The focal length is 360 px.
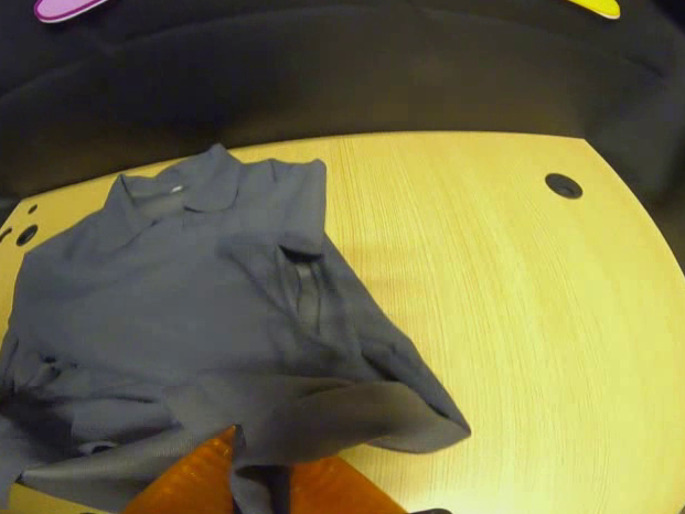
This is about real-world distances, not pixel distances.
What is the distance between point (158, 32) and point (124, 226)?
29.6cm

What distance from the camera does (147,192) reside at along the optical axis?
45.2cm

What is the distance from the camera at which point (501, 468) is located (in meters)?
0.21

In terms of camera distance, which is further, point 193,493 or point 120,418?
point 120,418

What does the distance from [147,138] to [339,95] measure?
29.1cm

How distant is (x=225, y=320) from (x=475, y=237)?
10.93 inches

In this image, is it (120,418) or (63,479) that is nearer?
(63,479)

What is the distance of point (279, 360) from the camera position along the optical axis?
0.861 ft

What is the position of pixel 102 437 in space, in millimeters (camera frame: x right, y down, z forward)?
(-188, 170, 205)

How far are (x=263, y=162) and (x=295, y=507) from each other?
464 millimetres

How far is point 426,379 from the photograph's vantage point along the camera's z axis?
253 millimetres

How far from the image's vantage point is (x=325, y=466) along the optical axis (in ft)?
0.33

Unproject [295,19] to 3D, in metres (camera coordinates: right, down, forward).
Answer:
(-0.029, -0.295, 0.304)

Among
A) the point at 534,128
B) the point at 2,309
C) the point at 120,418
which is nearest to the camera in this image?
the point at 120,418

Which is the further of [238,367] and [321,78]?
[321,78]

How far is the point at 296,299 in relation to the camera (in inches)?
11.86

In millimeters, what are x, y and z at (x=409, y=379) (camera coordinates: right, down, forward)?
(56, 104, 255)

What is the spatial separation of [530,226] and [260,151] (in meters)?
0.40

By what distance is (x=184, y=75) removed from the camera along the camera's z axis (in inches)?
13.77

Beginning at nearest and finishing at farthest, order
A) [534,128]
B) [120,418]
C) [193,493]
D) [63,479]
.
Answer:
[193,493]
[63,479]
[120,418]
[534,128]

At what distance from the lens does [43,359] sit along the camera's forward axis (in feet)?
0.84

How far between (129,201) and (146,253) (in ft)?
0.42

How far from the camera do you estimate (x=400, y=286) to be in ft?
1.11
